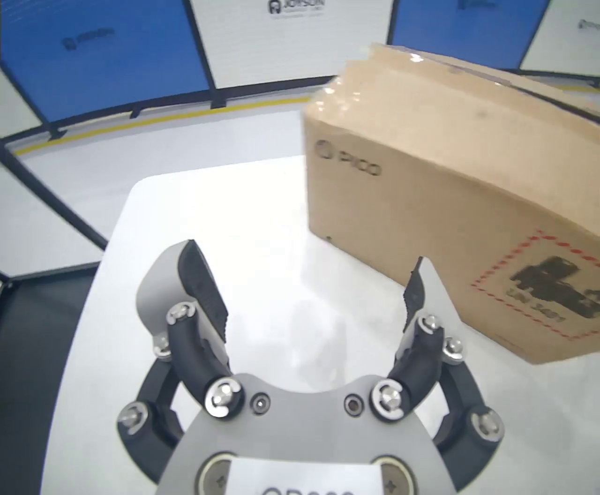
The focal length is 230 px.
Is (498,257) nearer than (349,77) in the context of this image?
Yes

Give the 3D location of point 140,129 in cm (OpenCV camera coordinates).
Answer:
(-131.8, -93.9, 170.1)

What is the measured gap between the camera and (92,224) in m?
1.147

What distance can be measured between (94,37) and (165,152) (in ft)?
3.012

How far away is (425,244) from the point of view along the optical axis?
0.654ft

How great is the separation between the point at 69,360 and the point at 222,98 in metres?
2.199

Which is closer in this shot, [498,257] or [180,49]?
[498,257]

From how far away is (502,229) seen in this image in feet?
0.473

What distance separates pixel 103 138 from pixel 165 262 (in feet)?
7.724

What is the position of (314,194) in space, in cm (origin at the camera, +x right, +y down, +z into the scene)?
(0.9, -6.0, 25.3)

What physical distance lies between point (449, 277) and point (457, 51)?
8.671 ft

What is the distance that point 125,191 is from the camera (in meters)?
1.296

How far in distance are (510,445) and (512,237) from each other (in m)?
0.194

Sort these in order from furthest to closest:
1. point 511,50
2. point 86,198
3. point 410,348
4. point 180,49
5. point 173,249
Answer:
point 511,50, point 180,49, point 86,198, point 173,249, point 410,348

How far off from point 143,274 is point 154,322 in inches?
10.53

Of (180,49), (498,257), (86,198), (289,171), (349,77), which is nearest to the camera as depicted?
(498,257)

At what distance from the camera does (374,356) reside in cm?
22.9

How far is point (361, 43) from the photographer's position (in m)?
1.705

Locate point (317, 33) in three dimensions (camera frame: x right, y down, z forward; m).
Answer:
(0.078, -1.627, 1.618)

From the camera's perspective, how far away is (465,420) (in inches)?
2.49

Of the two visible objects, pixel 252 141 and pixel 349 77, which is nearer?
pixel 349 77

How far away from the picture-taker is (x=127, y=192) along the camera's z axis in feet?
4.221

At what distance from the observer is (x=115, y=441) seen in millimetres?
194
